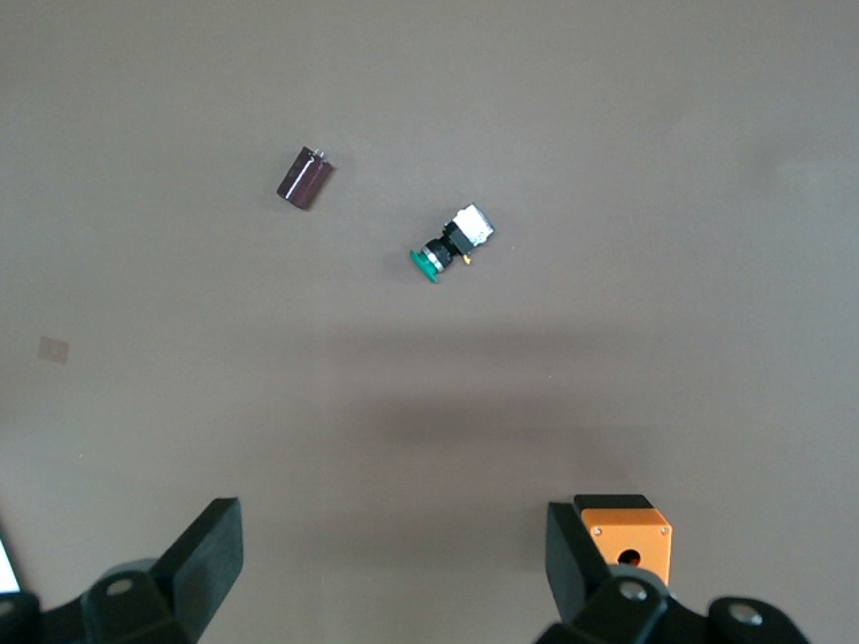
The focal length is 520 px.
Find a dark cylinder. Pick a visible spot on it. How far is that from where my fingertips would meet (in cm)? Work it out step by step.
Where the fingertips would meet: pixel (398, 513), depth ≈ 16.4 cm
Dark cylinder: pixel (306, 176), depth ≈ 48.0 cm
Ahead = object depth − fingertip depth = 48.0 − 16.4 = 31.6 cm
Right of the fingertips ≈ -10.6 cm
Down from the fingertips ≈ -19.7 cm
Straight-line distance = √(ahead² + right² + down²) = √(31.6² + (-10.6)² + (-19.7)²) = 38.7 cm
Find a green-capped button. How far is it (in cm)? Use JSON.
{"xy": [451, 246], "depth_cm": 48.7}
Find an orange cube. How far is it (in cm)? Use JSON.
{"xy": [626, 533], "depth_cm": 48.6}
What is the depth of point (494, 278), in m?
0.51
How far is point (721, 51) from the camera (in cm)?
47.8
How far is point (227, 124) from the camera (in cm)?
49.4
